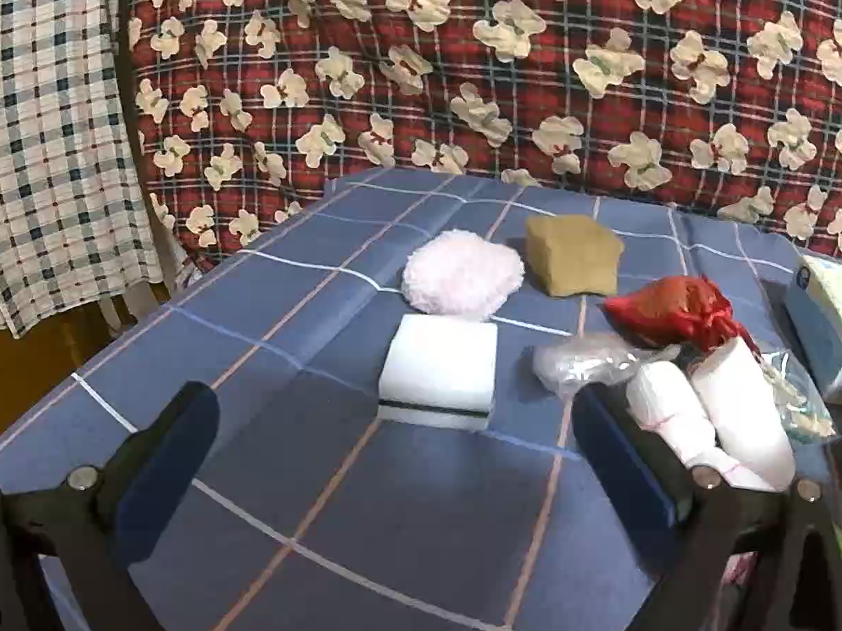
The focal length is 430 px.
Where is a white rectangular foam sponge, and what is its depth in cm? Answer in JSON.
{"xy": [440, 370], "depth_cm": 20.0}
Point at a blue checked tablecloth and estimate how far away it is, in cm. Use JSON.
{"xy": [267, 318], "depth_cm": 27.3}
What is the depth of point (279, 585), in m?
0.125
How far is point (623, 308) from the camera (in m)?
0.251
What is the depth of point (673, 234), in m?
0.368
